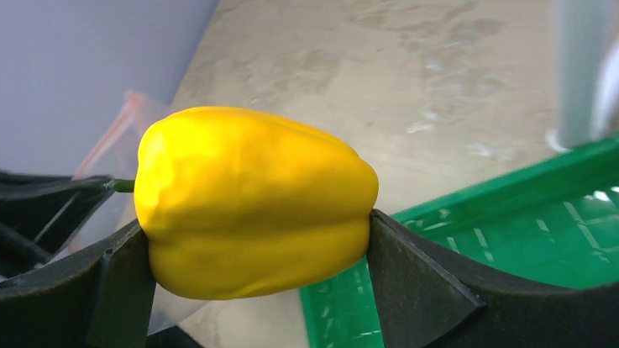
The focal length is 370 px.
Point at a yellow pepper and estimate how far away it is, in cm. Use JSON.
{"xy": [256, 188], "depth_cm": 10.7}
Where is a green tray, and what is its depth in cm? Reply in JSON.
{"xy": [531, 222], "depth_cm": 34.7}
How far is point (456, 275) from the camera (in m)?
0.076
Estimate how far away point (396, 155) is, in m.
0.457
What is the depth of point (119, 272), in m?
0.090
